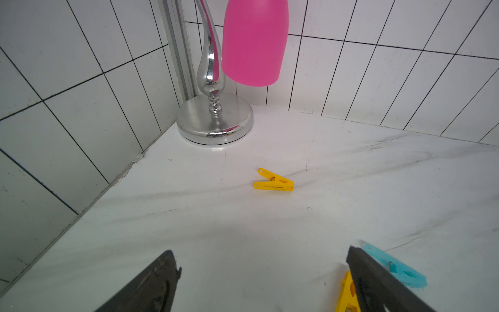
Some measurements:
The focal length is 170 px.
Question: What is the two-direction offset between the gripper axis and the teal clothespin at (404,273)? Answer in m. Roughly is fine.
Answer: right by 0.15 metres / down by 0.09 metres

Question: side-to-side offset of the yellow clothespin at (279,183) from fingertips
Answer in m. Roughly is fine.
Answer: right by 0.03 metres

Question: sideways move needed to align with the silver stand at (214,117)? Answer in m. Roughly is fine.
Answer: left by 0.08 metres

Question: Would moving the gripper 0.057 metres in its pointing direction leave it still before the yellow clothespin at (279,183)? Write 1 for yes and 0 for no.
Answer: 1

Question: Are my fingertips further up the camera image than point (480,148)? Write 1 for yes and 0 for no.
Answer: 0

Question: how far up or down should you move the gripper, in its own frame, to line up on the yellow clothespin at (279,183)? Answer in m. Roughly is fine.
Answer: down by 0.05 metres

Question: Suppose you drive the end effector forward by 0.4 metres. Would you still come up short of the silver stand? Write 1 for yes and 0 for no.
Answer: 0

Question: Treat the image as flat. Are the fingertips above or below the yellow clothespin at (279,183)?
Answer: below

